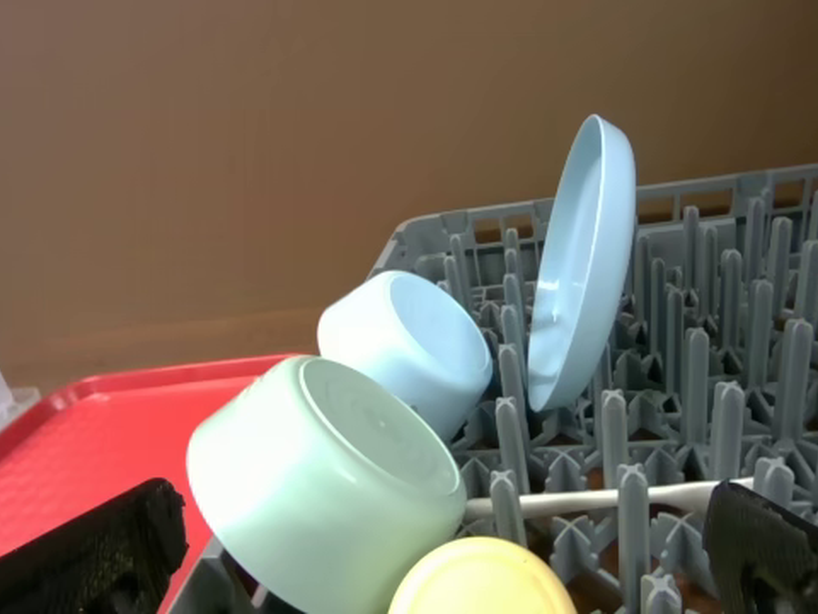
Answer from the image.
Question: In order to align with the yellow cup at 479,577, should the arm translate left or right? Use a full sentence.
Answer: Measured against the claw, the yellow cup at 479,577 lies right.

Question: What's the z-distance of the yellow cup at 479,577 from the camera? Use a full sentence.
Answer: The image puts the yellow cup at 479,577 at a depth of 16.9 centimetres.

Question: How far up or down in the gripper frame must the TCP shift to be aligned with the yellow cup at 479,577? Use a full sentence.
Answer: The up/down move of the end effector in its own frame that lines it up with the yellow cup at 479,577 is 7.5 centimetres down.

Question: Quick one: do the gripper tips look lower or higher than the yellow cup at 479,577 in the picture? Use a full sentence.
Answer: In the picture, the gripper tips appear higher than the yellow cup at 479,577.

